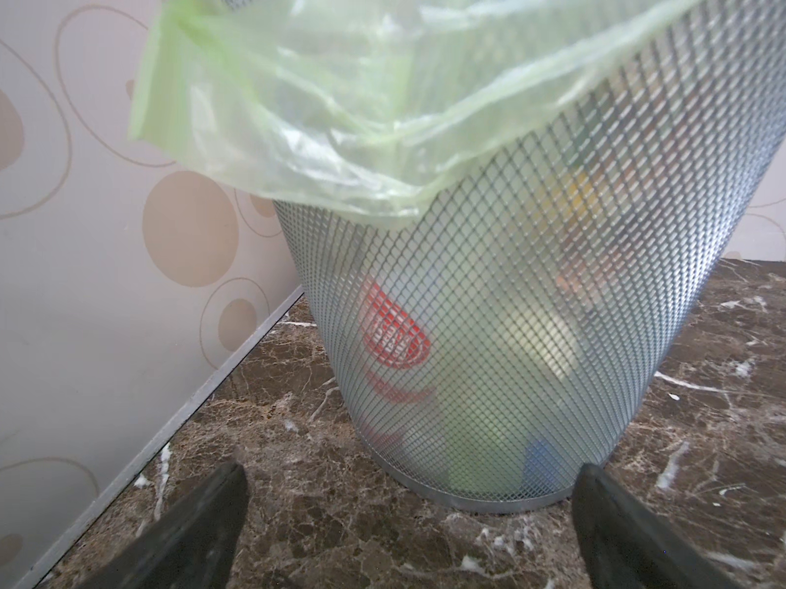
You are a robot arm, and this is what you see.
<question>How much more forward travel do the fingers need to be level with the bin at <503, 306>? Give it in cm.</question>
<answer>3.2 cm</answer>
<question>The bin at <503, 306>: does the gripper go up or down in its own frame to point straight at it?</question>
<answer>up</answer>
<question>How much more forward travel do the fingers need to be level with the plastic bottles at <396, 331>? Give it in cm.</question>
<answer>4.0 cm</answer>
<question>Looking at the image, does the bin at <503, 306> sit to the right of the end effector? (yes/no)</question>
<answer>yes</answer>
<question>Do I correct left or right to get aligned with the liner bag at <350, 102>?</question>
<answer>left</answer>
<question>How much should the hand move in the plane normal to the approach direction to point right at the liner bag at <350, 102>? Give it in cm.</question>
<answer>left by 1.1 cm, up by 9.0 cm</answer>
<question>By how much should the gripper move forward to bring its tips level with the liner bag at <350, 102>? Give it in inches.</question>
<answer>0.2 in</answer>
